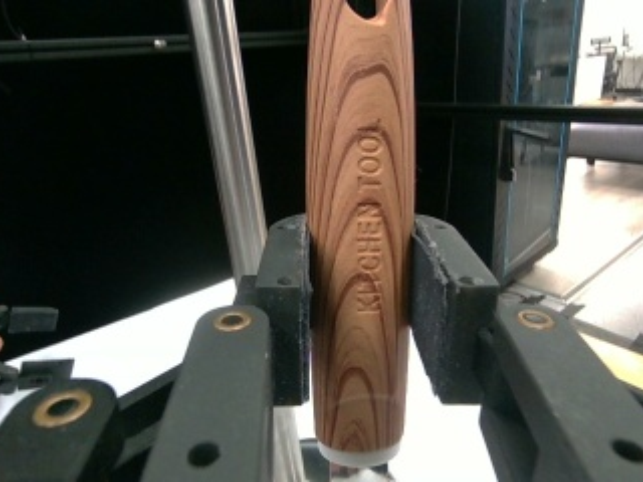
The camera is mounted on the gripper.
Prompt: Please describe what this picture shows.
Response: The picture shows a robotic gripper with dark jaws holding an upright brown handle with a wood-grain pattern, with a white surface, a metal pole and part of a room visible behind it.

Prompt: Depth of the point at [523, 205] minus depth of the point at [113, 252]? (Unit: mm) Roughly is fine.
Response: Approximately 562 millimetres.

Prompt: Report the point-to-point distance between the point at [469, 460] and the point at [449, 53]. (Unit: mm) Roughly is fine.
Response: Approximately 1243 millimetres.

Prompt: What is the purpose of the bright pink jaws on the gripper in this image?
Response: The gripper's jaws are not bright pink but black or dark grey, and they are gripping an object.

Prompt: Which is nearest the camera out of the point at [13, 215] and the point at [449, 53]?
Response: The point at [13, 215].

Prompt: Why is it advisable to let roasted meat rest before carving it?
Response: Resting allows the juices to redistribute within the meat, so that less moisture is lost when it is carved.

Prompt: Which object has the greater depth, the point at [633, 141] or the handle at [360, 201]?
Response: The point at [633, 141].

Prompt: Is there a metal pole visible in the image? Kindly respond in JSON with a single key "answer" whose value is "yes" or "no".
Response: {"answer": "yes"}

